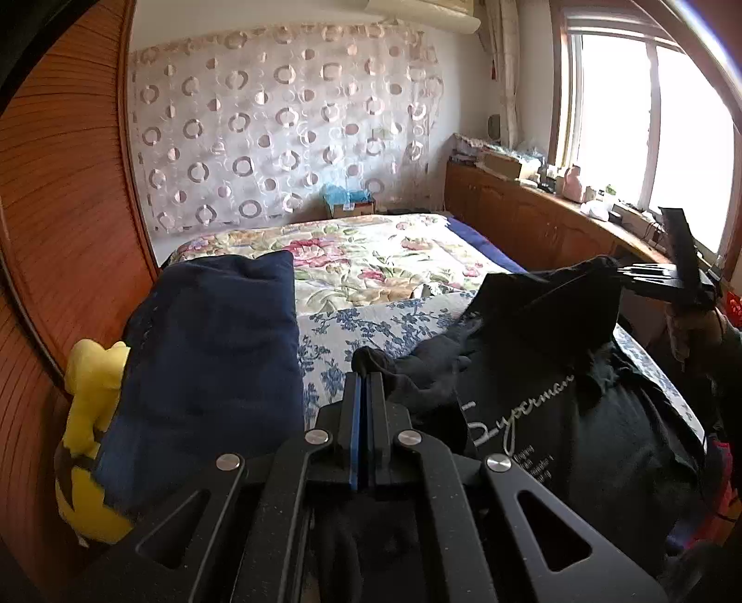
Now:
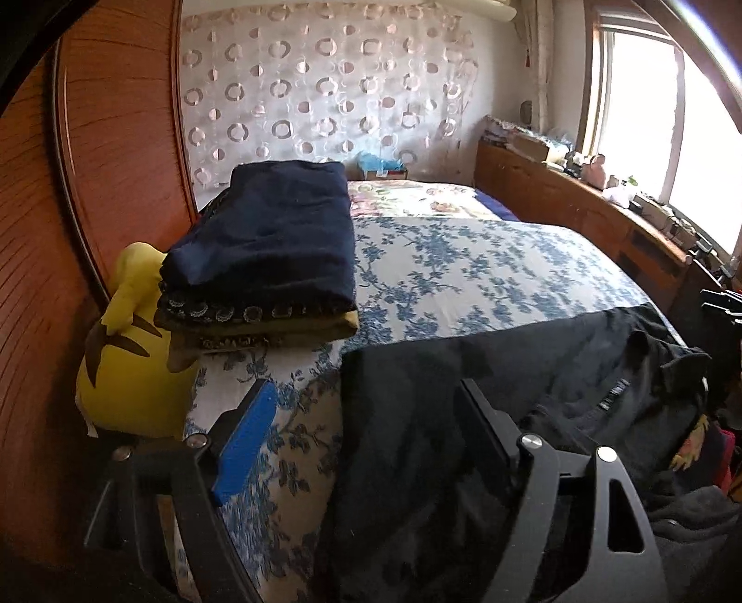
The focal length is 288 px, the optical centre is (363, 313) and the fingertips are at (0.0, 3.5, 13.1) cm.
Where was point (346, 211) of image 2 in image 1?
[290, 352]
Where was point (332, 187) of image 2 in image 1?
[271, 314]
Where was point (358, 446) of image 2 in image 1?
out of view
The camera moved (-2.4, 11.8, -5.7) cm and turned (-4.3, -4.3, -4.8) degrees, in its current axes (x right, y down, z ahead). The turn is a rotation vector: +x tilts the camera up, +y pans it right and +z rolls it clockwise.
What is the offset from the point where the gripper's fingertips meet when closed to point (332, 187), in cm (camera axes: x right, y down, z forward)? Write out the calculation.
Match in image 1: (271, 314)
Lens distortion: too large to triangulate
Depth by eye: about 30.3 cm
Right of the camera: about -3.6 cm
Down from the camera: about -14.2 cm
From the fingertips = (right, down, depth) - fingertips = (-3.6, -14.2, 30.3) - (0.0, 3.5, 13.1) = (-3.6, -17.7, 17.2) cm
Between the fingers? no
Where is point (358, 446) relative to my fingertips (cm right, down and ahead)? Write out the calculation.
Match in image 1: out of view, so can't triangulate
Depth by eye: about 15.7 cm
Right of the camera: about -0.3 cm
Down from the camera: about 7.9 cm
From the fingertips = (right, down, depth) - fingertips = (-0.3, 7.9, 15.7) - (0.0, 3.5, 13.1) = (-0.3, 4.4, 2.6) cm
Between the fingers? no
